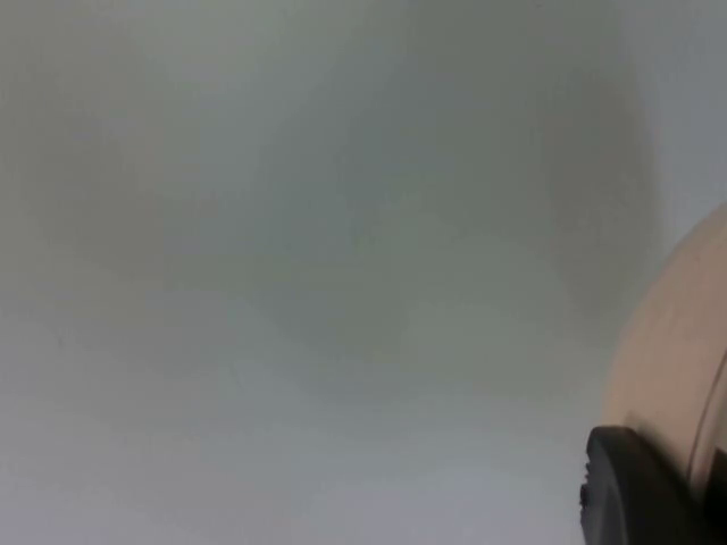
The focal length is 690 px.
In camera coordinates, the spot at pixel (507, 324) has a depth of 24.9 centimetres.
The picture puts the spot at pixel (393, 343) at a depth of 24.1 centimetres.
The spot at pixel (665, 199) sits 26.0 centimetres from the camera.
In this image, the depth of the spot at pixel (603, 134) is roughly 25.3 centimetres.
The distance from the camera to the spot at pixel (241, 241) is 22.8 centimetres.
